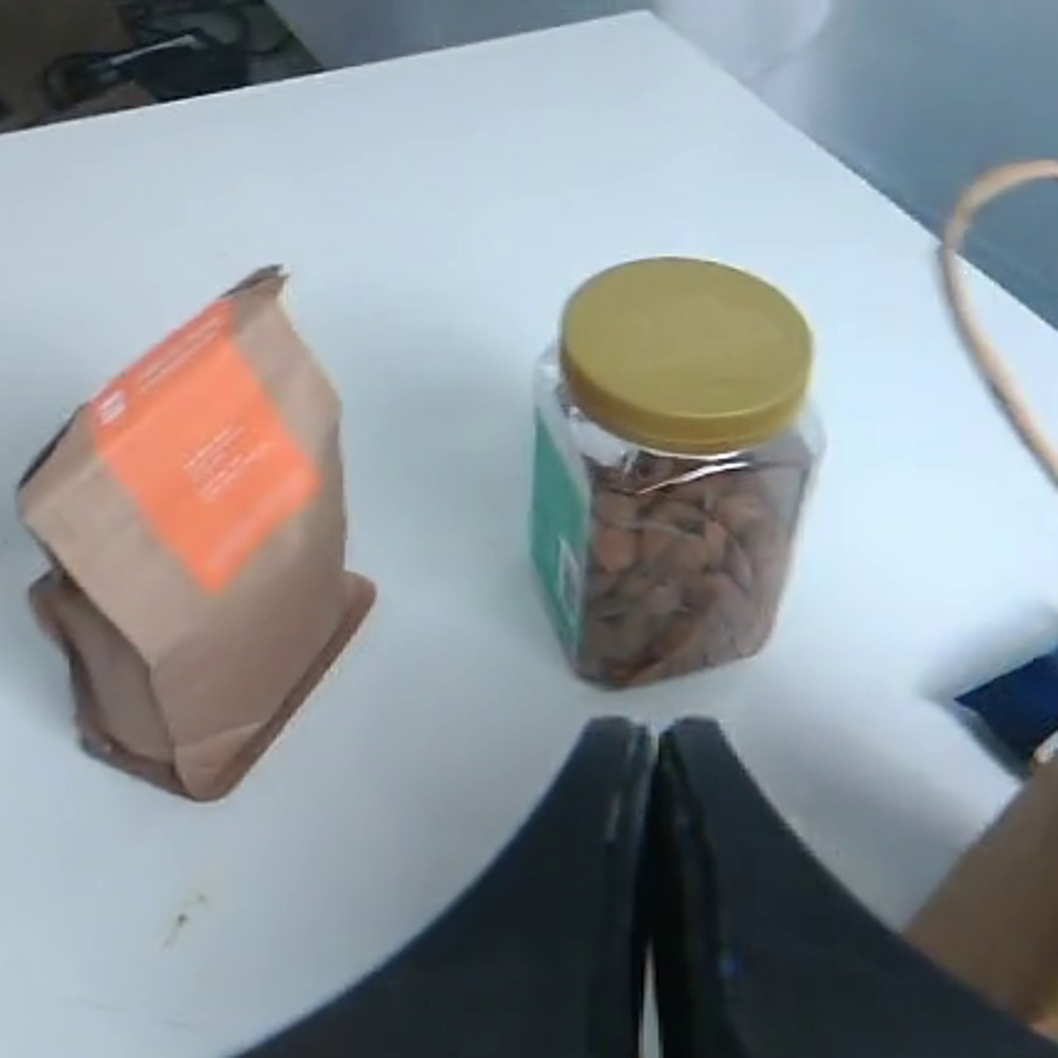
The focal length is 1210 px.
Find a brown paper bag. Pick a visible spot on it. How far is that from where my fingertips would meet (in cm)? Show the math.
Where the fingertips would meet: pixel (652, 870), depth ≈ 12.0 cm
Brown paper bag: pixel (198, 598), depth ≈ 42.1 cm
Forward = object depth - fingertip depth = 42.1 - 12.0 = 30.1 cm
Right of the fingertips ≈ -15.3 cm
Down from the fingertips ≈ -1.0 cm
Total distance = sqrt(forward^2 + right^2 + down^2) = sqrt(30.1^2 + (-15.3)^2 + (-1.0)^2) = 33.8 cm
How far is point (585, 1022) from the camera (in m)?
0.064
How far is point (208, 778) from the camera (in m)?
0.474
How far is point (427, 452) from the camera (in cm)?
61.7
